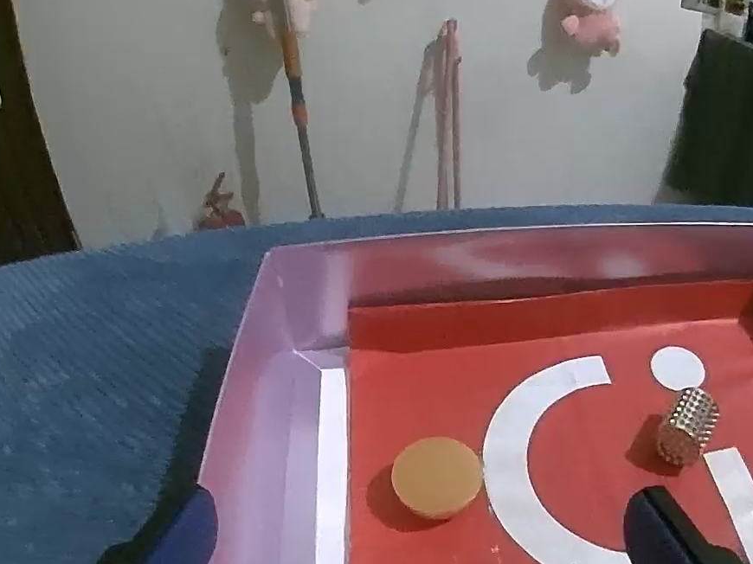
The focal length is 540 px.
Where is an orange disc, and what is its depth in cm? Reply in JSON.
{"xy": [435, 480], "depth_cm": 21.7}
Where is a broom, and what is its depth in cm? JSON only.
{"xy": [292, 59], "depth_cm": 100.8}
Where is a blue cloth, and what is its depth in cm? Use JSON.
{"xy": [33, 362], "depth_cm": 29.9}
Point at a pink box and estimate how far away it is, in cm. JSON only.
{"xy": [275, 344], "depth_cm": 26.2}
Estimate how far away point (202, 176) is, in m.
1.287
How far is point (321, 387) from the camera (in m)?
0.278
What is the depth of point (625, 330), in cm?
29.5
